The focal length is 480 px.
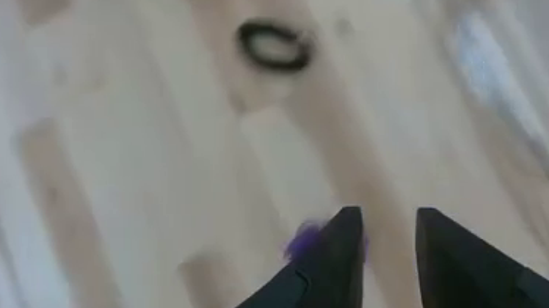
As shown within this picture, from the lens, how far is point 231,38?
37.3cm

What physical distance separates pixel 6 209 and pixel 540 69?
16.58 inches

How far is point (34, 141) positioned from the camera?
0.41 metres

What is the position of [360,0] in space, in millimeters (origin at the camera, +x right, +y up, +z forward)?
(64, 114, 348)

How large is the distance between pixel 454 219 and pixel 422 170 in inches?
1.59

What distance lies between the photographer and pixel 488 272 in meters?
0.07

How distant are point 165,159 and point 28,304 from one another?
0.16 m

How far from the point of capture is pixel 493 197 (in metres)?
0.31

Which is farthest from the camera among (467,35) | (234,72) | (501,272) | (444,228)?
(234,72)

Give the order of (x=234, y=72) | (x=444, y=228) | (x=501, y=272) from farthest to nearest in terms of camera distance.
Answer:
(x=234, y=72)
(x=444, y=228)
(x=501, y=272)

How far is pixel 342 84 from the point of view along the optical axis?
0.35 metres

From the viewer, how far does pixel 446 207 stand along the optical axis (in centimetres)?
32.2

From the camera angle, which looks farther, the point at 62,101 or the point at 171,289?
the point at 62,101

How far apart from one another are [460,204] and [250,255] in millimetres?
155

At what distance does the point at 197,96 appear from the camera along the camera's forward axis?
14.84 inches

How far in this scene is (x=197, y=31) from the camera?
0.38m

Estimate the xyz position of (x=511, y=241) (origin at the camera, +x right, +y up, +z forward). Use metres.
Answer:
(0.162, -0.060, 0.309)

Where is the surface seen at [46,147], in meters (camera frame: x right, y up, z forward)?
(-0.178, 0.006, 0.408)

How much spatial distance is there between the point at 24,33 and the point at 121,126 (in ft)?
0.39

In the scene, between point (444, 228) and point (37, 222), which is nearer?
point (444, 228)

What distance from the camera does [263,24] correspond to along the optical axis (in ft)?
1.20

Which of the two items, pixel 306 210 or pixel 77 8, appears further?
pixel 77 8

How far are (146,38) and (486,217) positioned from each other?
0.29 metres
